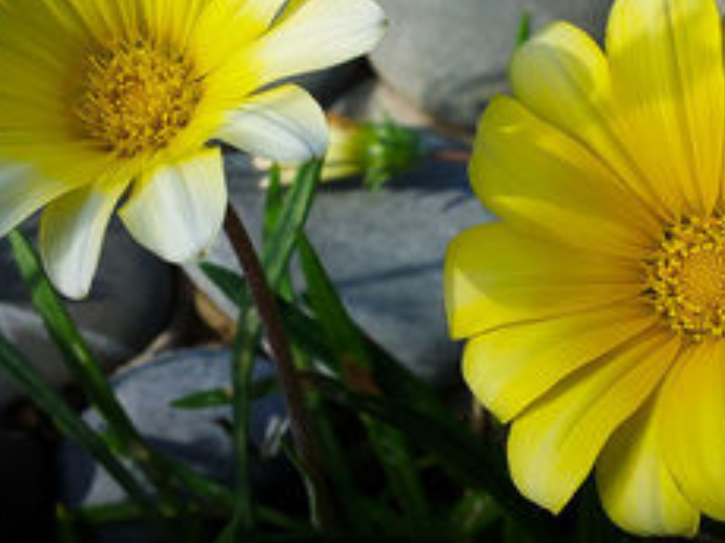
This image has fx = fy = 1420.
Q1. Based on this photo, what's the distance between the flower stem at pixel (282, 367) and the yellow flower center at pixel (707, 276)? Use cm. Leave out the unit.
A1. 6.3

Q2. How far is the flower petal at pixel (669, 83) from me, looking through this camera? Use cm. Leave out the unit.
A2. 19.5

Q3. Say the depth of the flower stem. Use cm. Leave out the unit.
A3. 20.9

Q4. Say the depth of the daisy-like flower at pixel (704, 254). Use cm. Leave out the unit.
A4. 20.1

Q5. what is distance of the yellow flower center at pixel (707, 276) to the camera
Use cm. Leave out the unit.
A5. 19.9

